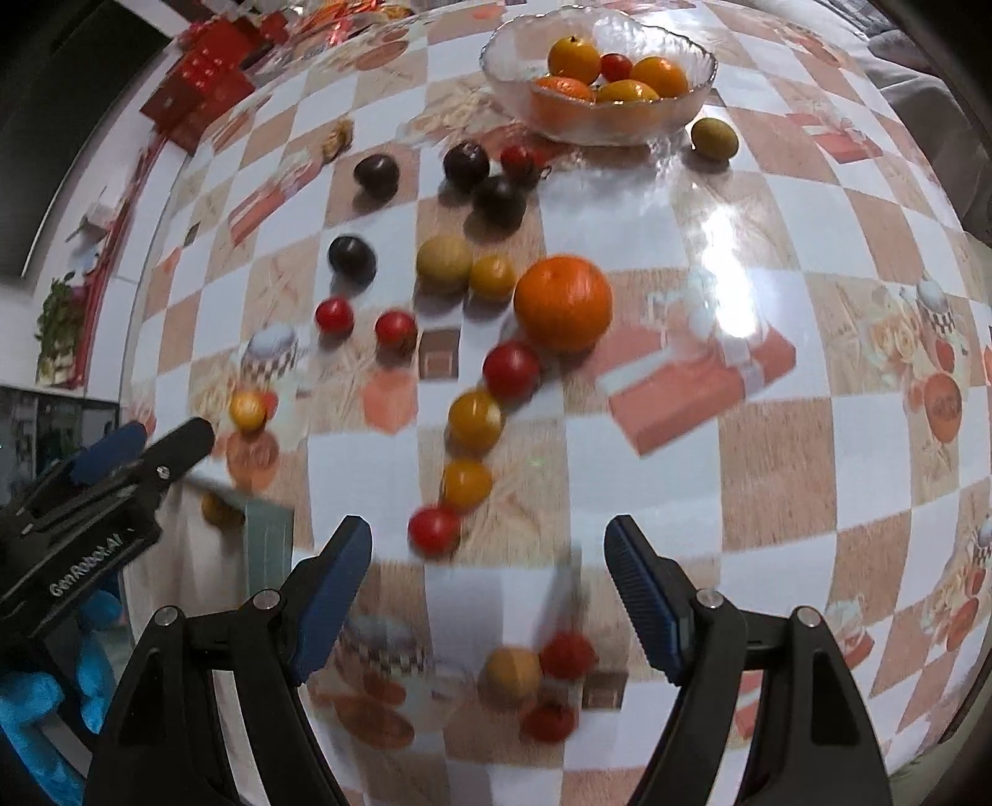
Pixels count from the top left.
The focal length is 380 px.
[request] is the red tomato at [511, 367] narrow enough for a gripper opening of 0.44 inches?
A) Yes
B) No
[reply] B) No
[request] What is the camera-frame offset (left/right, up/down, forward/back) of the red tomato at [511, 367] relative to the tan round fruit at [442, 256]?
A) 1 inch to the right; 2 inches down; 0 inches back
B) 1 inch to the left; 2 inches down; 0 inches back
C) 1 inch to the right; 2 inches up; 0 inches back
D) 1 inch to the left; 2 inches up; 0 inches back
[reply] A) 1 inch to the right; 2 inches down; 0 inches back
